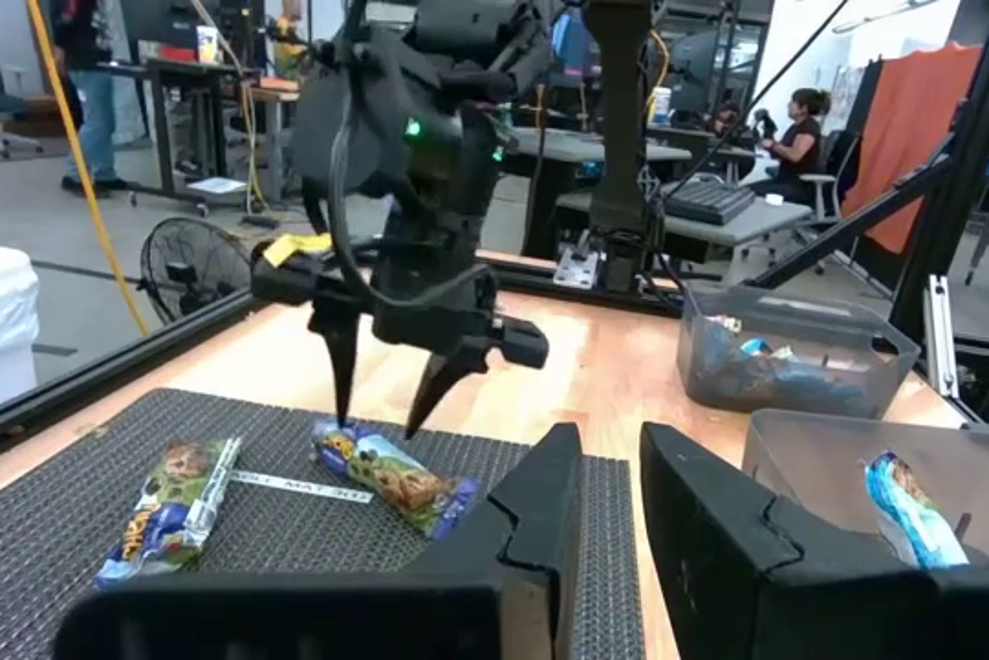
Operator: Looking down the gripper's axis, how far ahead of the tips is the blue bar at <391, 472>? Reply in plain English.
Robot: Only counting the approach direction, the blue bar at <391, 472> is forward of the fingertip plane by 0.208 meters.
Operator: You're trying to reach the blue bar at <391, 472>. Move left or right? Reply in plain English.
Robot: In this image, the blue bar at <391, 472> sits on the gripper's left.
